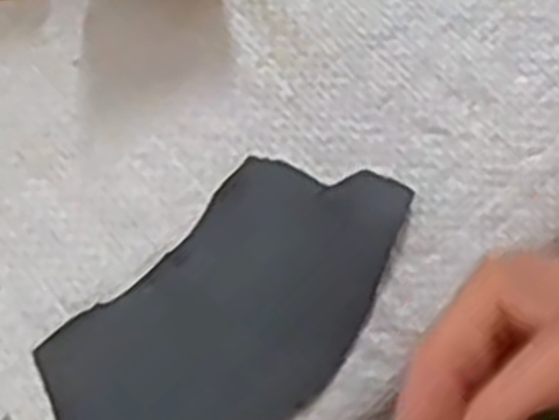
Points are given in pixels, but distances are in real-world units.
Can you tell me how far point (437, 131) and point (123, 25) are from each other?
0.105 m

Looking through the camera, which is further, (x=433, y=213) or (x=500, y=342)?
(x=433, y=213)

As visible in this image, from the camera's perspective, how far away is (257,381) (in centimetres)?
31.1

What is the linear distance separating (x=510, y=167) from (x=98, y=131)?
0.126 m

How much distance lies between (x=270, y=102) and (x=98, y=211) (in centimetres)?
6.2

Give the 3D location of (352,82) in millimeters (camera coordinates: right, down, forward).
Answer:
(23, -39, 335)

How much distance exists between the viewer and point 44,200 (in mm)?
334

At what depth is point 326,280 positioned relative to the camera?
0.316 m

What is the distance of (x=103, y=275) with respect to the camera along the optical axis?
32.6cm

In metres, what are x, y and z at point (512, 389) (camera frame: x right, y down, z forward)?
(0.047, 0.036, 0.218)

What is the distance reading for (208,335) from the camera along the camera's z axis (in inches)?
12.32

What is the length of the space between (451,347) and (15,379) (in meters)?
0.135

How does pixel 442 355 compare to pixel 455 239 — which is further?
pixel 455 239

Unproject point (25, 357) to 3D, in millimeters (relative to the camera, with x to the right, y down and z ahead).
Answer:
(-73, 42, 321)

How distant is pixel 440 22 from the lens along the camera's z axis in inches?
13.27

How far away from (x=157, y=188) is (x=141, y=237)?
0.016 meters

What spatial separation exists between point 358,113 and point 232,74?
0.042 metres

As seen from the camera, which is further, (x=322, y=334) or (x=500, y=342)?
(x=322, y=334)

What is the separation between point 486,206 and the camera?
32.1 cm

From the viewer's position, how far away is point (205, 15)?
346 millimetres

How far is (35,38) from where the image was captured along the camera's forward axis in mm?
348
